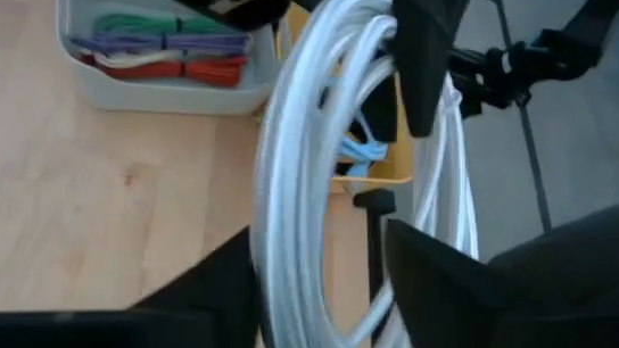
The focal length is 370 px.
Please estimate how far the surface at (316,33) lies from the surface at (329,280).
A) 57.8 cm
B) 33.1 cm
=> B)
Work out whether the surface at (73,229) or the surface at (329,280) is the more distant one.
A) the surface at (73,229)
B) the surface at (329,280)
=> B)
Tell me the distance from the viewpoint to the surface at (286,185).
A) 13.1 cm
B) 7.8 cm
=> B)
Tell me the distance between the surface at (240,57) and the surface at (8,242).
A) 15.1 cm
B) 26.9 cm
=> B)
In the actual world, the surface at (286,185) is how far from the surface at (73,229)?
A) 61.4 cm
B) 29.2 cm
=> B)
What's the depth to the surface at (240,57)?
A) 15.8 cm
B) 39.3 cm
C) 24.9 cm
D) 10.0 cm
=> B)
